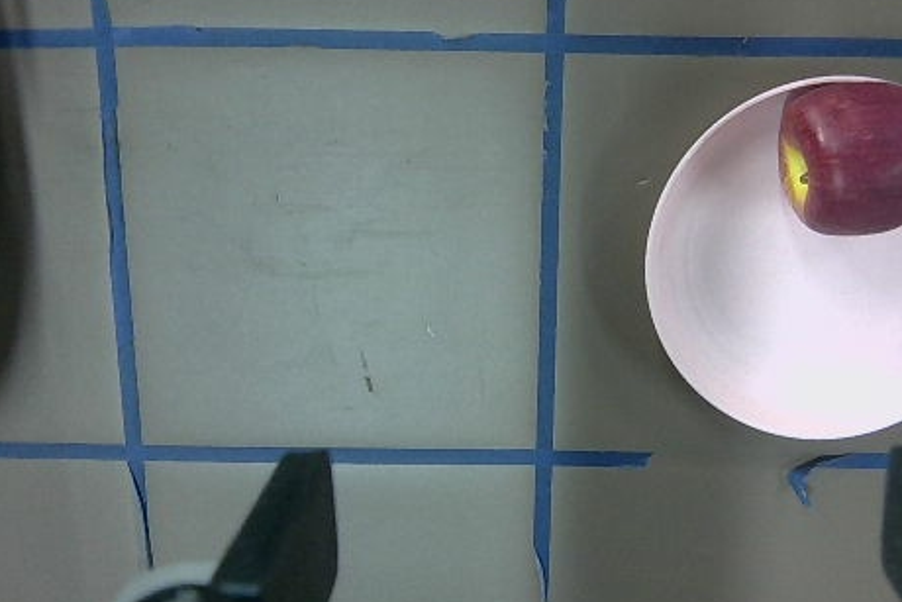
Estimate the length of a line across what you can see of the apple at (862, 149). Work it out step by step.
Actual span ≈ 7.3 cm
Opposite edges: (862, 81), (862, 234)
Apparent span = 234 - 81 = 153 px
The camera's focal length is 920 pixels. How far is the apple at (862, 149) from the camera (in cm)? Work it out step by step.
Depth = focal length * actual span / apparent span = 920 * 7.3 / 153 = 43.9 cm
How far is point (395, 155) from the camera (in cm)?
49.6
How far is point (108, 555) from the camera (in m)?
0.54
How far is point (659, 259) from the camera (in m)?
0.49
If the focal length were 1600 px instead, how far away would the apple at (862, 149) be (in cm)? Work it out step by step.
Depth = focal length * actual span / apparent span = 1600 * 7.3 / 153 = 76.3 cm
